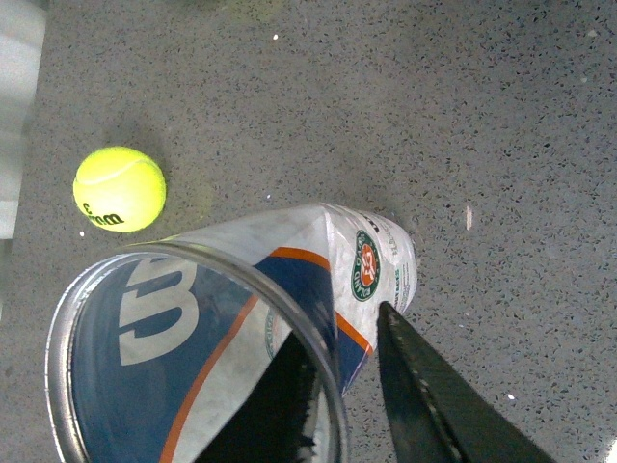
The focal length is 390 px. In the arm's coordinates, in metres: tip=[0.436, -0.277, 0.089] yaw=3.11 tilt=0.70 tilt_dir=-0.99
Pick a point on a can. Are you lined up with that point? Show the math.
Can: pixel (166, 333)
Going straight down, the gripper lands at: (431, 279)
Offset right in the image ≈ -0.051 m
Offset up in the image ≈ -0.008 m
Image right, in the arm's axes = (cos(yaw), sin(yaw)) = (cos(3.11), sin(3.11)) = (-1.000, 0.032)
Image up, in the arm's axes = (-sin(yaw), cos(yaw)) = (-0.032, -1.000)
Move = offset right · image right + offset up · image up = -0.051 · (-1.000, 0.032) + (-0.008) · (-0.032, -1.000) = (0.051, 0.006) m
New position = tip + move = (0.436, -0.277) + (0.051, 0.006) = (0.487, -0.271) m
Distance to move = √(0.051² + 0.006²) = 0.051 m
Lined up (within 0.02 m)? 0.051 ≥ 0.02, so no
